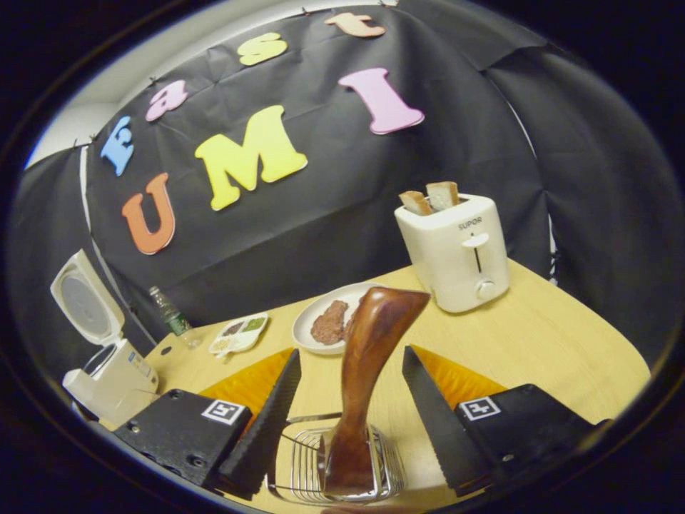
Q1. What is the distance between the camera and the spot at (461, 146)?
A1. 544 millimeters

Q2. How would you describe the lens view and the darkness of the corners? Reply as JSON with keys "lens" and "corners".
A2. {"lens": "fisheye", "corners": "dark"}

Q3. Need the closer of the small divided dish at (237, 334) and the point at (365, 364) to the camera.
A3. the point at (365, 364)

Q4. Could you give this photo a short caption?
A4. Robot gripper at a breakfast table

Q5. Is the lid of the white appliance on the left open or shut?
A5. Its lid is open.

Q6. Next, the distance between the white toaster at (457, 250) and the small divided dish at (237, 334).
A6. 508 millimeters

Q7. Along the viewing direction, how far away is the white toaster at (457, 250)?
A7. 266 millimeters

